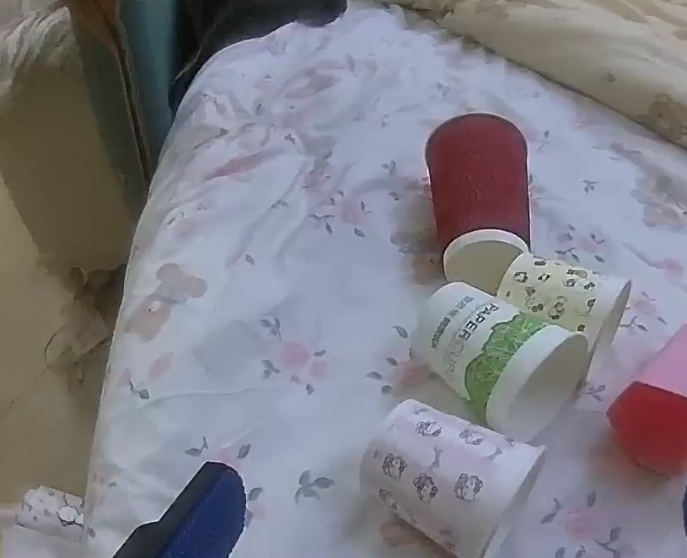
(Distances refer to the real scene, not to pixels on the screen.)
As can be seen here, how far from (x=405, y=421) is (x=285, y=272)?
0.530 ft

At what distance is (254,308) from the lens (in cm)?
33.4

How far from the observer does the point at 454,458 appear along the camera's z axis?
0.213 m

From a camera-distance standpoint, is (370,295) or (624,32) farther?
(624,32)

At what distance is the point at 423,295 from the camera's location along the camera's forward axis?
0.360 metres

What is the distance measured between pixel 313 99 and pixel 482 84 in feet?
0.663

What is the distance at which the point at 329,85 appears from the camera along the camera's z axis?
568 millimetres

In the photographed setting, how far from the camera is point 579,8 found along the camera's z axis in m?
0.596

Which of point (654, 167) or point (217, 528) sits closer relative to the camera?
point (217, 528)

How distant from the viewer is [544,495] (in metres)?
0.253

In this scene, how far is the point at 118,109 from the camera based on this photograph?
49.0 centimetres

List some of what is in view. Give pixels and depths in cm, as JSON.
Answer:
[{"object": "red cup", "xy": [477, 188], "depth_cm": 35.7}, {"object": "green-lettered paper cup", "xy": [502, 358], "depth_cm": 24.7}, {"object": "leopard-print cup", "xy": [564, 299], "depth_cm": 28.2}]

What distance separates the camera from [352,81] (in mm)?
572

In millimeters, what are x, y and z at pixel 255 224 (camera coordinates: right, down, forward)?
(-69, -42, 399)

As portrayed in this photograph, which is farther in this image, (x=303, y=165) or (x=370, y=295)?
(x=303, y=165)

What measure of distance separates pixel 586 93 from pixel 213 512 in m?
0.630

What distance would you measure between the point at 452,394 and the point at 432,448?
0.283ft

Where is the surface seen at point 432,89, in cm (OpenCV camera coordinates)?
(9.3, -21.8, 56.4)
